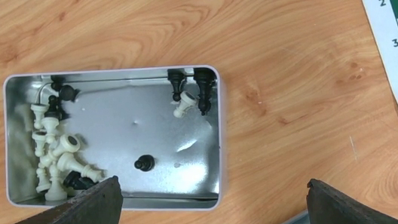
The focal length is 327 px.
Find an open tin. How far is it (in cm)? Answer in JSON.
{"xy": [208, 191], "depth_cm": 30.8}
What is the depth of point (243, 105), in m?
0.30
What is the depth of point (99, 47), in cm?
31.8
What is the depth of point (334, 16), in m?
0.28
